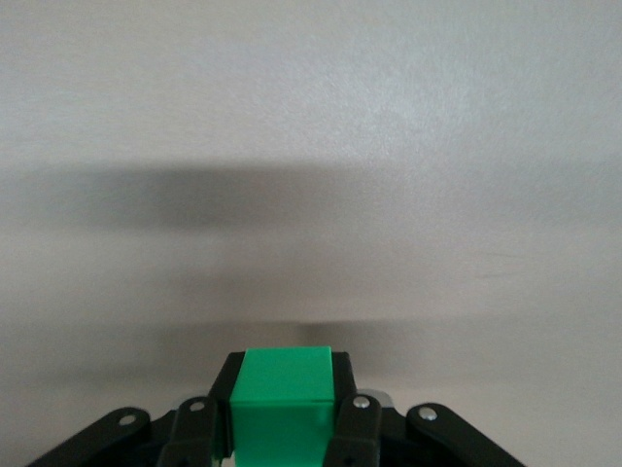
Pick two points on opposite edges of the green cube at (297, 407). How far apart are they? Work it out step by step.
Actual size ≈ 3.2 cm
Endpoints: (231, 407), (333, 407)
Size in the image = 333 − 231 = 102 px
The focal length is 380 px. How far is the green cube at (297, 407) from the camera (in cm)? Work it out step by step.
Depth = focal length × actual size / size in the image = 380 × 3.2 / 102 = 11.9 cm
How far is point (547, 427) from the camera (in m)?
0.201
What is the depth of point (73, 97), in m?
0.164
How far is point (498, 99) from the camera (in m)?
0.165
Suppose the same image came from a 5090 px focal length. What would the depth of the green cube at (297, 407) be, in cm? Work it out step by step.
Depth = focal length × actual size / size in the image = 5090 × 3.2 / 102 = 159.7 cm
